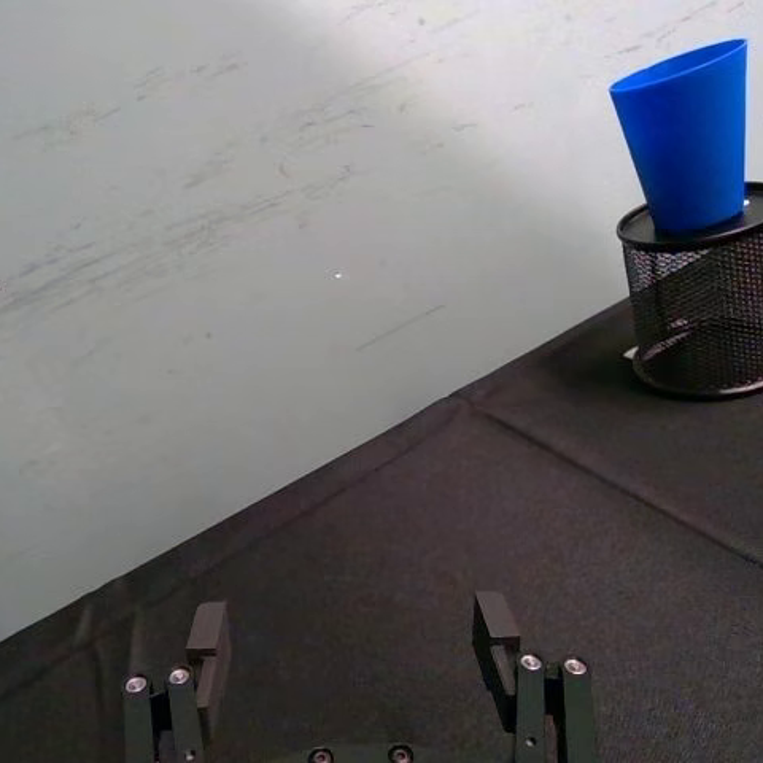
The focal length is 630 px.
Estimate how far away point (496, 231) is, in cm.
73.7
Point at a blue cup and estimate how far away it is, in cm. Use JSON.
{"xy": [679, 107], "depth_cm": 30.1}
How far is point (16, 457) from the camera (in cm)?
64.9
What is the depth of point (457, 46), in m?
0.656
